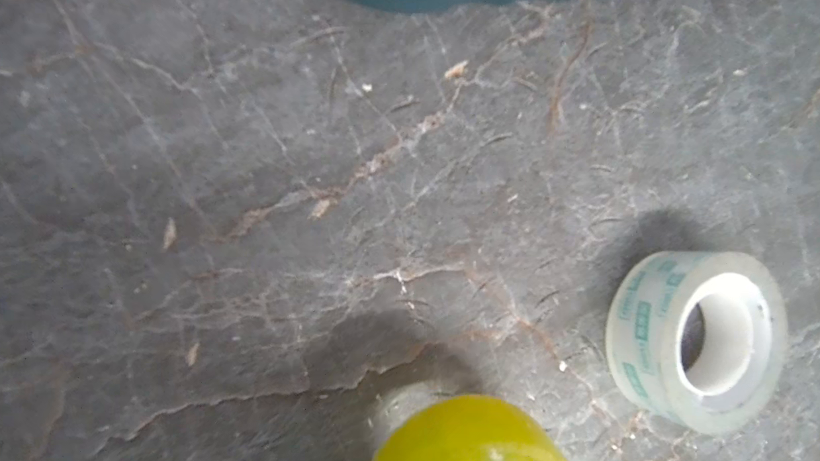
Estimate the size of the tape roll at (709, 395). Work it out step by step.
Actual size ≈ 5.0 cm
Edges: (605, 341), (787, 344)
Size in the image = √((787 - 605)² + (344 - 341)²) = 182 px
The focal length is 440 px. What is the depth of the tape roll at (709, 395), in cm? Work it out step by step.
Depth = focal length × actual size / size in the image = 440 × 5.0 / 182 = 12.1 cm
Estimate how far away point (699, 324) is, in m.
0.14
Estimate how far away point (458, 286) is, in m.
0.12
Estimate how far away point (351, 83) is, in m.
0.11
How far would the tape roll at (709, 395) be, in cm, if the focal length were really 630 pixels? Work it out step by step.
Depth = focal length × actual size / size in the image = 630 × 5.0 / 182 = 17.3 cm
